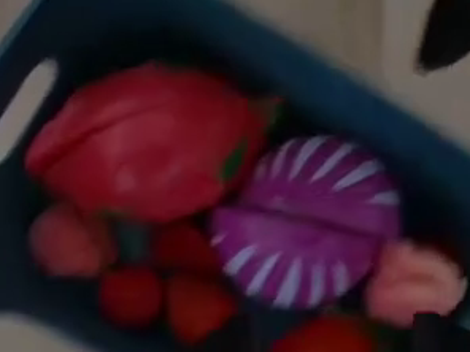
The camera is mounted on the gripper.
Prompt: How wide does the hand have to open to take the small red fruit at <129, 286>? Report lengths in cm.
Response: About 2.0 centimeters, judging by the image.

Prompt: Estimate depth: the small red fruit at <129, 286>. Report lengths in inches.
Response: That's 6.6 inches.

